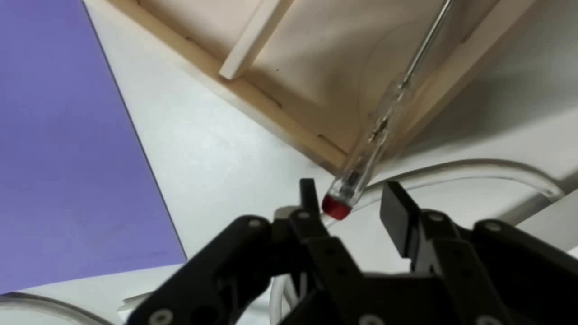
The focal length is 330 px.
point (543,254) distance to camera:
10.3 centimetres.
point (256,204) range from camera:
21.9 centimetres.
est. distance point (256,204) to point (504,50):
16.8 centimetres.
point (433,275) or point (157,83) farther away:
Point (157,83).
depth reading for point (504,50):
17.7 centimetres.
sensor-to-point (53,160) distance:
20.9 centimetres.
point (378,116) z-depth:
16.7 centimetres.
point (157,83) → point (433,275) length:
16.8 centimetres.
